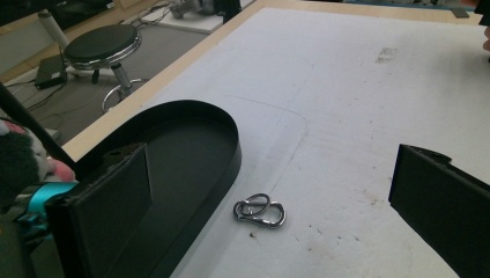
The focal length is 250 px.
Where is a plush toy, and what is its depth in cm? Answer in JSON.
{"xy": [28, 168], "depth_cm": 16.8}
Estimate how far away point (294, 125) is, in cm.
30.9
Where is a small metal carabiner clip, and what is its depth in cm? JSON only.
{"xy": [244, 213], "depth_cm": 23.1}
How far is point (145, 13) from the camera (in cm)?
247.5
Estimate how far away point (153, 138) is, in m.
0.321
